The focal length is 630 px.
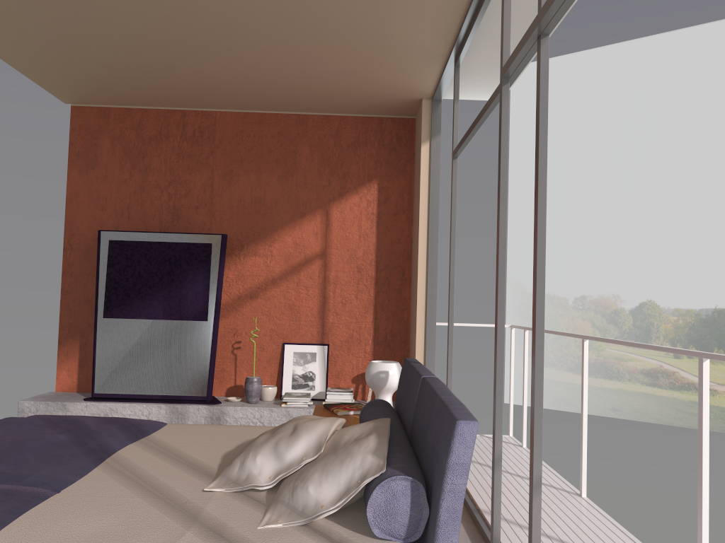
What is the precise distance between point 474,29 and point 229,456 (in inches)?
122

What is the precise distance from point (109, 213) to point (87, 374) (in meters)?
1.61

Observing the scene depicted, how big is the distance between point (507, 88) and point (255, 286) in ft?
12.5

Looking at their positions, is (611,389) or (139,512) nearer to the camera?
(139,512)

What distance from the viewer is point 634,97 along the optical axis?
828 inches

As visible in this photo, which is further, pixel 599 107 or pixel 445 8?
pixel 599 107

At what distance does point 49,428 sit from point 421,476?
6.66 feet

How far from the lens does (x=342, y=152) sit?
6.37 m

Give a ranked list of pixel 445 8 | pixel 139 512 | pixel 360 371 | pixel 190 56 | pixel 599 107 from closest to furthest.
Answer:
pixel 139 512 → pixel 445 8 → pixel 190 56 → pixel 360 371 → pixel 599 107

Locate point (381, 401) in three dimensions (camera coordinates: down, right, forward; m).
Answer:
(0.66, 0.10, 3.19)

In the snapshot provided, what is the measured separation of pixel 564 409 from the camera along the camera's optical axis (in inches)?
861

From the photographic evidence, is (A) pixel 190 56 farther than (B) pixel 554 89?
No

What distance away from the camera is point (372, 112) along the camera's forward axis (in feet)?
20.7

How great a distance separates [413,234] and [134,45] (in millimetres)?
2995

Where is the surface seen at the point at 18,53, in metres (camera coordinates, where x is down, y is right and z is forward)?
(-1.75, -2.75, 5.03)

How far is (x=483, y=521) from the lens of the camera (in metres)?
3.48

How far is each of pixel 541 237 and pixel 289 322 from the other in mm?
4059

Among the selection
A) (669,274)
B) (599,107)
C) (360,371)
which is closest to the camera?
(360,371)

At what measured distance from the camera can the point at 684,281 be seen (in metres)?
19.7

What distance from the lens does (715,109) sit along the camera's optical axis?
63.9 ft

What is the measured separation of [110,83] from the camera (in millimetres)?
5673

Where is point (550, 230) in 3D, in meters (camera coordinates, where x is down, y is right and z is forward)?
(-1.46, 6.75, 22.56)

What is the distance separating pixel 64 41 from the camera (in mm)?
4764
